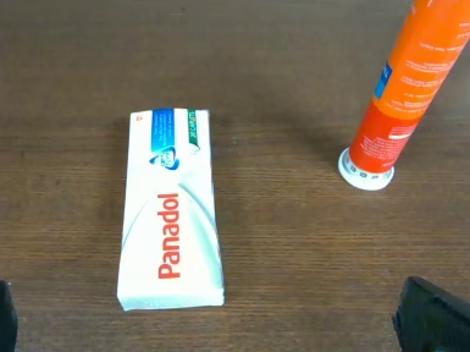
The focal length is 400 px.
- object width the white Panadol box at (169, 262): 48 millimetres.
